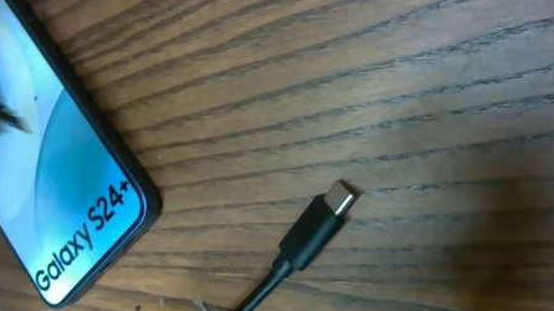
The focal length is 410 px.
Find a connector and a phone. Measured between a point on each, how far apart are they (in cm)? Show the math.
Connector: pixel (314, 229), depth ≈ 11.6 cm
Phone: pixel (62, 183), depth ≈ 15.2 cm
Difference across the image ≈ 9.2 cm
Depth difference = 15.2 − 11.6 = 3.6 cm
Straight-line distance = √(difference across the image² + depth difference²) = √(9.2² + 3.6²) = 9.9 cm
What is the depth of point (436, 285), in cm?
10.9
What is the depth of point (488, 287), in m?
0.104
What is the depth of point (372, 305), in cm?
11.7
